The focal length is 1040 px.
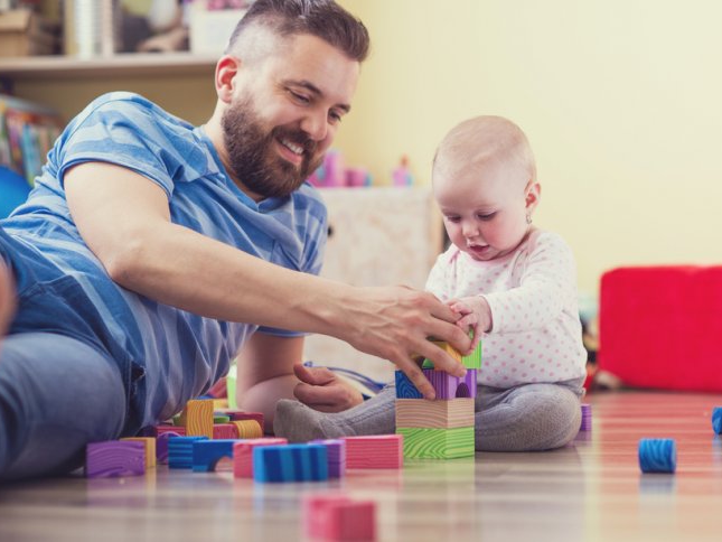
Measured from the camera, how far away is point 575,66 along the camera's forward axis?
3.65 metres

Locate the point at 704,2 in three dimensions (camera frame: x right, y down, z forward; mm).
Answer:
(1175, -917, 3567)

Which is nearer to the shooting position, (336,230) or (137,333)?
(137,333)

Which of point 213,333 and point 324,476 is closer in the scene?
point 324,476

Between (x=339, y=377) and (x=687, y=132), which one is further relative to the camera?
(x=687, y=132)

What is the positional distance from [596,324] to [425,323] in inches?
97.6

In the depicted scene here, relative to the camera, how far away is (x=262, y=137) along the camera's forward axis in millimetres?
1661

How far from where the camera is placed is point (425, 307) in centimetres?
137

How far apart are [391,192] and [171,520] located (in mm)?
2373

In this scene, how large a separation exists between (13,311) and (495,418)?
701mm

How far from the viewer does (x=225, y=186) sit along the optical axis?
5.31ft

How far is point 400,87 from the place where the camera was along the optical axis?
3740 mm

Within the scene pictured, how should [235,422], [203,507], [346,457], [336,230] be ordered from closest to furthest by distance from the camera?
[203,507] → [346,457] → [235,422] → [336,230]

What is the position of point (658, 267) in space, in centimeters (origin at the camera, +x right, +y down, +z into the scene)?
(94, -1, 328)

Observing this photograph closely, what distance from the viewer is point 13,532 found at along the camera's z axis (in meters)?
0.90

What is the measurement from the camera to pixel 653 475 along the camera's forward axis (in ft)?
4.17

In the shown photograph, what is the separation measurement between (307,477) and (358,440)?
0.15 meters

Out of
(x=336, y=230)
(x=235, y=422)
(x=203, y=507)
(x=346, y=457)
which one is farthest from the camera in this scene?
(x=336, y=230)

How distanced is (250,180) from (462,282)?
390 millimetres

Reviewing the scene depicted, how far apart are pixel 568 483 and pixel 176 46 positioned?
265cm

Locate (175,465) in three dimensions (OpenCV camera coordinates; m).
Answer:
(-0.24, 0.25, 1.36)

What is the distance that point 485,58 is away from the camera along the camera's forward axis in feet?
12.1

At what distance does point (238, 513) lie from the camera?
39.0 inches
